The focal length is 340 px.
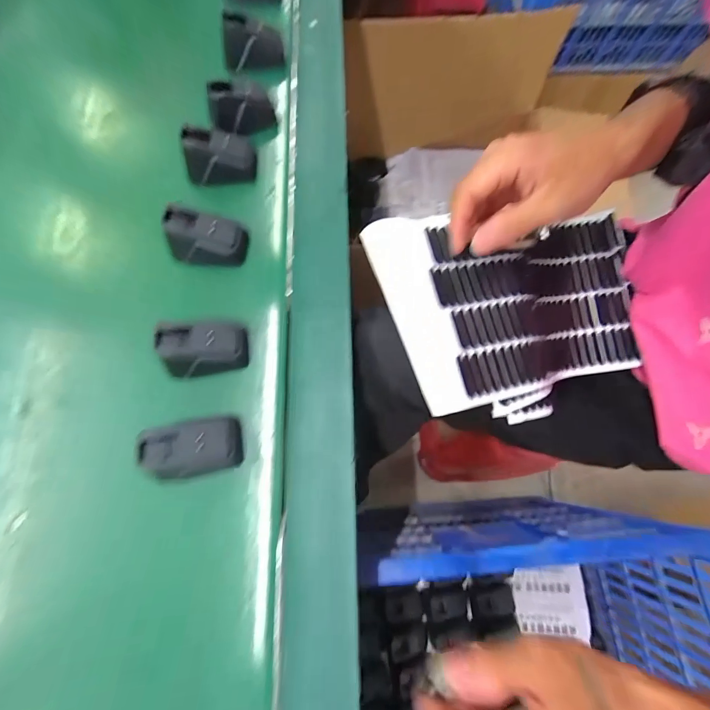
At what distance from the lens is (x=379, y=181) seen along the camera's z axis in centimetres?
87.5

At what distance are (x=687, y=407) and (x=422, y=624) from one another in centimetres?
47.6

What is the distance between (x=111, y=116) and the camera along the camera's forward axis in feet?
3.683

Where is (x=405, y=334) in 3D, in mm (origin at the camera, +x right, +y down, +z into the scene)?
(42, -17, 285)

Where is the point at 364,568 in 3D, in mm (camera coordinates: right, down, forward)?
(19, 404, 645)

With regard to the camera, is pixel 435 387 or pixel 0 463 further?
pixel 0 463

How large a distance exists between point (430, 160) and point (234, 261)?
749 mm

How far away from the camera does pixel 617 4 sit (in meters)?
0.681

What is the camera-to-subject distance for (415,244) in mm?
298

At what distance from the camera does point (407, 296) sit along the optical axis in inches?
11.43

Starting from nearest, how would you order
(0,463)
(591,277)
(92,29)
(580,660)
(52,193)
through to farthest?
(580,660) < (591,277) < (0,463) < (92,29) < (52,193)

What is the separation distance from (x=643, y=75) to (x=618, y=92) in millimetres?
60

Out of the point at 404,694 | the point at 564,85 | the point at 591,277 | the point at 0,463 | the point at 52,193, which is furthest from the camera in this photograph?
the point at 52,193

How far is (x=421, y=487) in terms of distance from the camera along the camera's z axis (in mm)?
941

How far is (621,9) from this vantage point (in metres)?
0.690

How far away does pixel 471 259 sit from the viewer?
1.003 ft

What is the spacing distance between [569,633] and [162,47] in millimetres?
1686

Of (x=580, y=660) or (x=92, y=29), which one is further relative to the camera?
(x=92, y=29)

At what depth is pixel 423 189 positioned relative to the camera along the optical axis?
32.75 inches

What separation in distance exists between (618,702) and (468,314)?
258mm

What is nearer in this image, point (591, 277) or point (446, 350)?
point (446, 350)

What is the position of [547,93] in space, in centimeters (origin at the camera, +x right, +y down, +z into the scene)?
(43.1, -58.3, 75.9)
